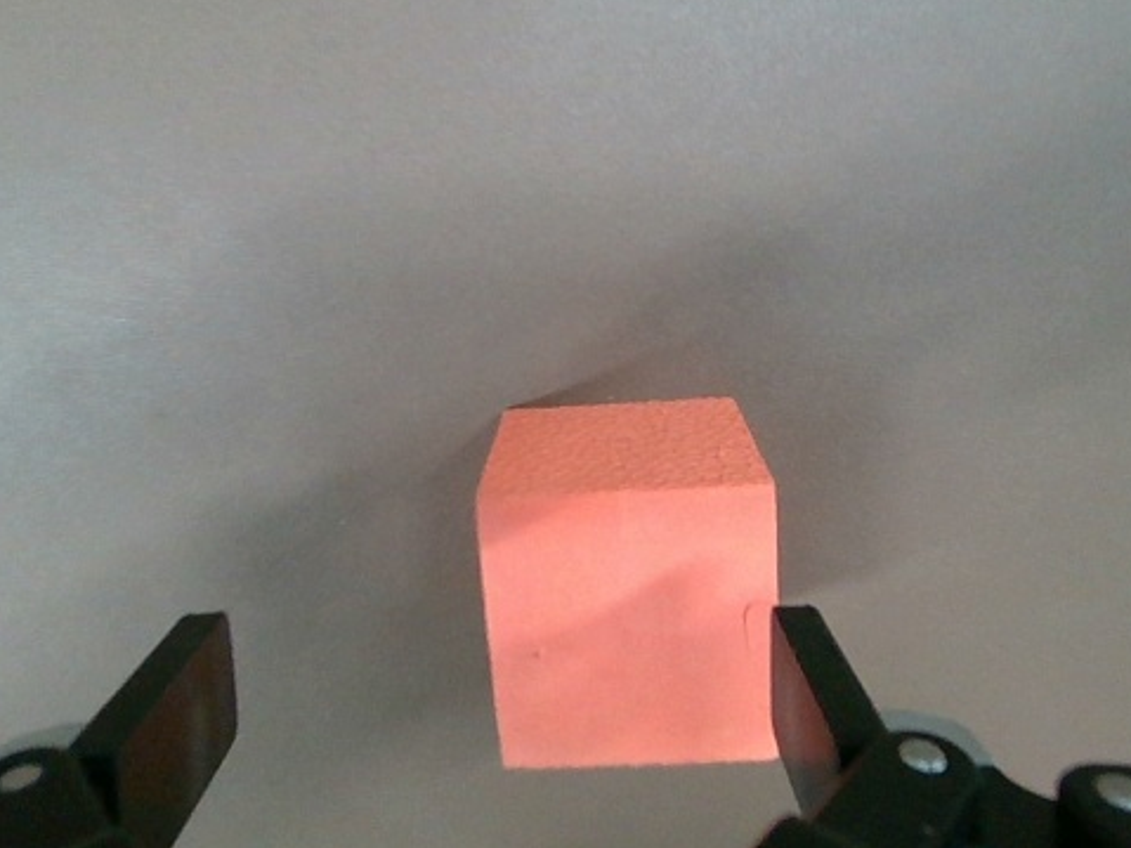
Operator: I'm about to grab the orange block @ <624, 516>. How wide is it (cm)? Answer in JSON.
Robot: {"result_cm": 5.7}
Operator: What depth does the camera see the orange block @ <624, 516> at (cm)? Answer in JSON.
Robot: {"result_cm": 17.6}
